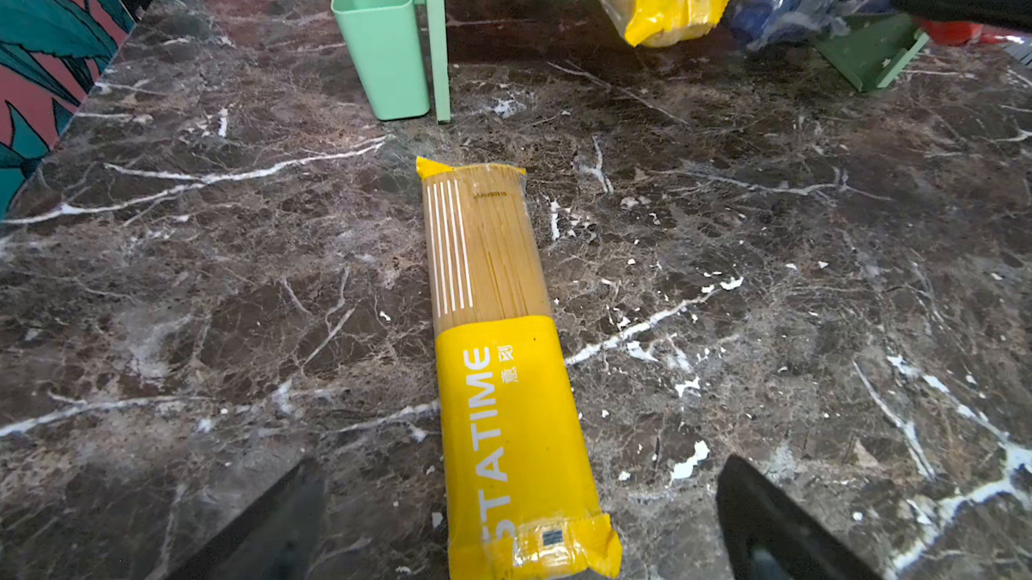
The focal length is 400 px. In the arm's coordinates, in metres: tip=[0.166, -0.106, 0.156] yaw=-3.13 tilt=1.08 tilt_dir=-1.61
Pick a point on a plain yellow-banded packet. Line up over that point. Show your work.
Plain yellow-banded packet: at (530, 525)
Where the gripper would land: (492, 518)
Error right in the image ≈ 0.019 m
Error up in the image ≈ -0.002 m
Image right, in the arm's axes = (cos(yaw), sin(yaw)) = (cos(-3.13), sin(-3.13)) = (-1.000, -0.012)
Image up, in the arm's axes = (-sin(yaw), cos(yaw)) = (0.012, -1.000)
Move = error right × image right + error up × image up = 0.019 × (-1.000, -0.012) + (-0.002) × (0.012, -1.000) = (-0.019, 0.002) m
Target = tip + move = (0.166, -0.106) + (-0.019, 0.002) = (0.147, -0.104) m
Distance to move = √((-0.019)² + 0.002²) = 0.019 m
Already lined up (within 0.02 m)? 0.019 < 0.02, so yes
